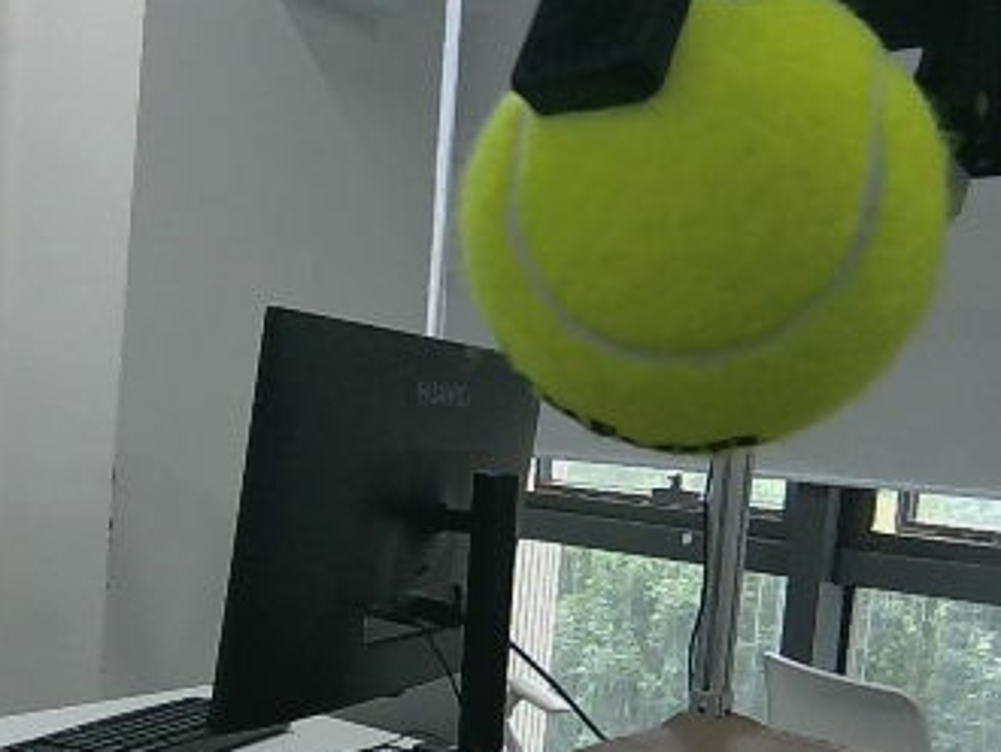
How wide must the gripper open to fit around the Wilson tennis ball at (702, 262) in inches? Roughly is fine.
3 inches
